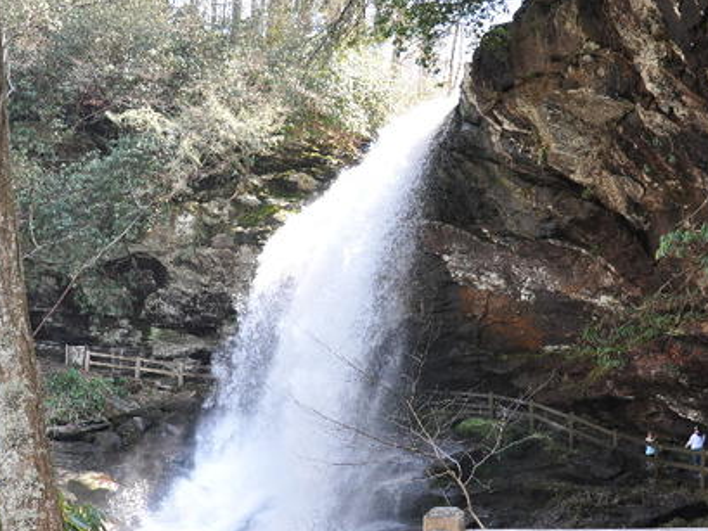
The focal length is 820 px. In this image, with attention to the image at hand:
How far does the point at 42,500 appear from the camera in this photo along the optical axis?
17.0 feet

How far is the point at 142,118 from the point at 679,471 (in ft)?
48.8

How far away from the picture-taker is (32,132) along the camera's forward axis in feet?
71.6

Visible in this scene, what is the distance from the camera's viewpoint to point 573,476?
1573cm

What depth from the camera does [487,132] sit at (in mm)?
13864

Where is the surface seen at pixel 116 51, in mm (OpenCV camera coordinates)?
(-6426, -5803, 23022)

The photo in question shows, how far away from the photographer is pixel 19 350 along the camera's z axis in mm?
5362

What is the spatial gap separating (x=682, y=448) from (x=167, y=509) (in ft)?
34.7

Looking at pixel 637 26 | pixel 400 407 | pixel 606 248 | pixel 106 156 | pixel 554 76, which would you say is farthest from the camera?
pixel 106 156

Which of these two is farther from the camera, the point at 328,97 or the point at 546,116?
the point at 328,97

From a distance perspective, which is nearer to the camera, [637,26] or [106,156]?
[637,26]

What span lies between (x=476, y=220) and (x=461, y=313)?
2.81 metres

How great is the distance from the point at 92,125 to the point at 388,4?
44.1 feet

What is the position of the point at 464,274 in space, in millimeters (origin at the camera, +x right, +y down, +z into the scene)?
(2237, 179, 16478)

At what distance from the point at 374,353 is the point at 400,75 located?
33.6 ft

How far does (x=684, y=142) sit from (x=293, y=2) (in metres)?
16.6

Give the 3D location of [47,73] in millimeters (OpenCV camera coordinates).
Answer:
(-8115, -5070, 22525)

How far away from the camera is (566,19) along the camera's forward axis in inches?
419

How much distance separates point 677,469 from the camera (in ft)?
52.4

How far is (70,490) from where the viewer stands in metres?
16.7

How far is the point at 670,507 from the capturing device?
13.3 metres

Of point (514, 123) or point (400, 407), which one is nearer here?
point (514, 123)

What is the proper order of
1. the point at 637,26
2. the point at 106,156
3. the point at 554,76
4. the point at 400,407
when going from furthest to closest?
the point at 106,156
the point at 400,407
the point at 554,76
the point at 637,26
